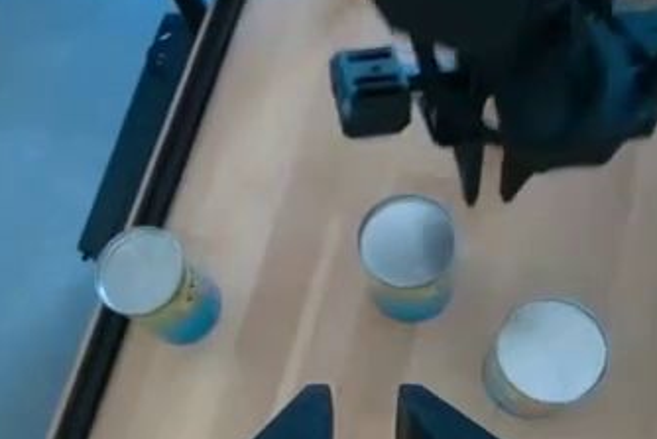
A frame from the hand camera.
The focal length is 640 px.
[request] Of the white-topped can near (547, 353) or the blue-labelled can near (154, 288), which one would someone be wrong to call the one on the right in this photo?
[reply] the blue-labelled can
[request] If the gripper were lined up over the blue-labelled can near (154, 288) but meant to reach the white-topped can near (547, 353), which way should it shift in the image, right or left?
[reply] right
